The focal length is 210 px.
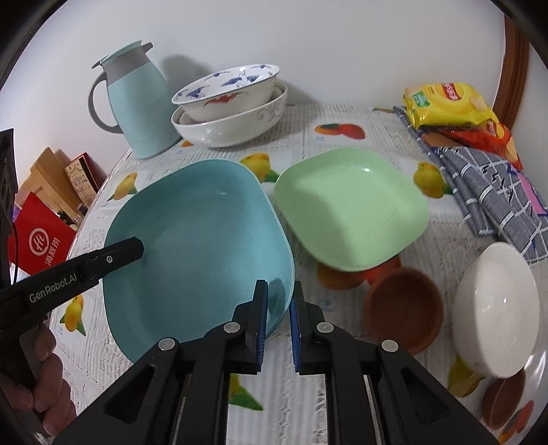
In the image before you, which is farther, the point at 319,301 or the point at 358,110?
the point at 358,110

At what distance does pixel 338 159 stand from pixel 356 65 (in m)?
0.26

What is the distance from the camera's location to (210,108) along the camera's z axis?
236mm

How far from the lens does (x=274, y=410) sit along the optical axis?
4.89 inches

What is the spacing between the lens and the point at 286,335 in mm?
159

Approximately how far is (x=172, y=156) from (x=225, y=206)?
25.2 centimetres

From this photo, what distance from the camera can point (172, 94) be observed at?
0.31 m

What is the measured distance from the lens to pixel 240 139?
27.2 centimetres

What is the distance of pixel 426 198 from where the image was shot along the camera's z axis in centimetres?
21.6

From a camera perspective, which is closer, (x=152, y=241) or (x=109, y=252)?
(x=109, y=252)

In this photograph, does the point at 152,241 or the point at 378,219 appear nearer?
the point at 152,241

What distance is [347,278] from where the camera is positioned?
17.8 centimetres

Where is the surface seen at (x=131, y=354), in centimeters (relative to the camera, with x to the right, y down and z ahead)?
(-9.8, 8.1, 9.9)

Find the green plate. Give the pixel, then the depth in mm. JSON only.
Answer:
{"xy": [349, 209], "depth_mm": 218}

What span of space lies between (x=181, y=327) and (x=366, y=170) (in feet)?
0.86

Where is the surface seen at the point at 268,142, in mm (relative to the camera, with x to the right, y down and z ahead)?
(-14, -137, 299)

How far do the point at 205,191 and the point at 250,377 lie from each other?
158 millimetres

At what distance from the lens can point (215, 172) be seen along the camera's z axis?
156 mm
